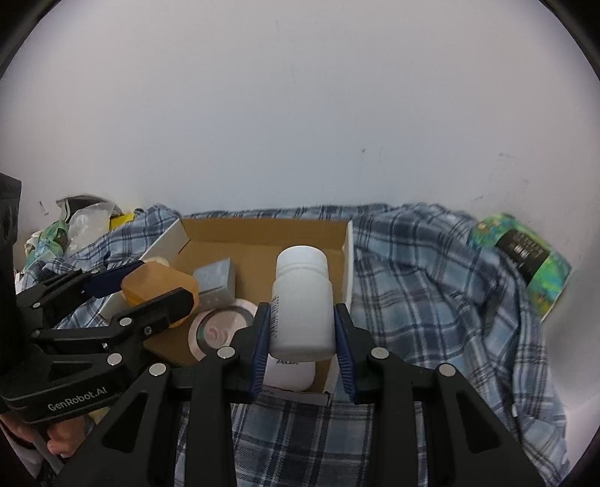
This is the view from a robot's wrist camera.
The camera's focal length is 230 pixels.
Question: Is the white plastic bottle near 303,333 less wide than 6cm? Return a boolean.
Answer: True

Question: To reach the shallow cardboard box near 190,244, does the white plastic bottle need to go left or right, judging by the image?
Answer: Left

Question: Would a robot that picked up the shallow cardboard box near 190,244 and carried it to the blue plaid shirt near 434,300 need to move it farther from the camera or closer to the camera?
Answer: Closer

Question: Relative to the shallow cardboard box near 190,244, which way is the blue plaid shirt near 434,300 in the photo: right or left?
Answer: Right

